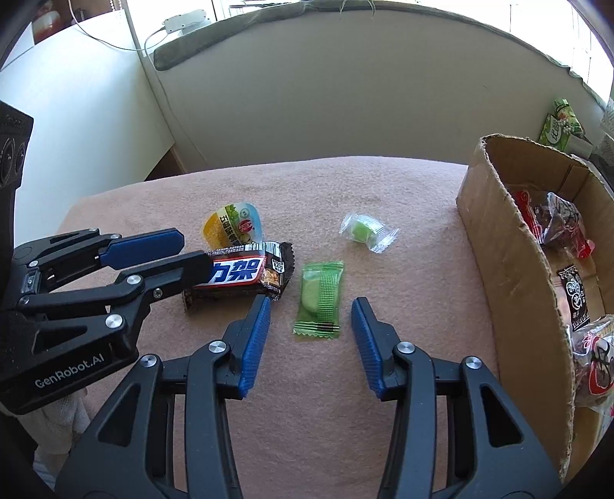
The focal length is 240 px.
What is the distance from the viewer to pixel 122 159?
43.5cm

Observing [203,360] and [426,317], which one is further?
[426,317]

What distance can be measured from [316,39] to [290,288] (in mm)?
531

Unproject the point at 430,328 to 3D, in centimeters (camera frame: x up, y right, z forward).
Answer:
(-4.7, 6.7, 11.1)

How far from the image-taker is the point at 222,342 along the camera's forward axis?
0.08 meters

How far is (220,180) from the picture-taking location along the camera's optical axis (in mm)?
216

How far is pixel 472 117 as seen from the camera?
0.46m

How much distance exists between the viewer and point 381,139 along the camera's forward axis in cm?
57.6

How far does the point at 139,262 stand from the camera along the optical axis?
0.402 feet

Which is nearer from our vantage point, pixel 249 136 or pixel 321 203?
pixel 321 203

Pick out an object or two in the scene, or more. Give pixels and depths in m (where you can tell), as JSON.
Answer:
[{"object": "flat green foil-wrapped sweet", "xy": [320, 299], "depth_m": 0.128}, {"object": "clear-wrapped green candy", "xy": [364, 230]}, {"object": "open brown cardboard box", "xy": [511, 246], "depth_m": 0.080}]

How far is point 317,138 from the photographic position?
23.38 inches

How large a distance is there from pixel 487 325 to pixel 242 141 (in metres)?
0.68

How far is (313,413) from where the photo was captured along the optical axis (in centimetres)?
9.5

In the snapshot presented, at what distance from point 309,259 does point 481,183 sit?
0.12 m

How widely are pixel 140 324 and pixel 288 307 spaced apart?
0.08 metres

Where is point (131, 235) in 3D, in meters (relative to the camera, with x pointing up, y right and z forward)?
(0.007, -0.181, 0.193)

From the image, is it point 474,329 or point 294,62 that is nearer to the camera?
point 474,329
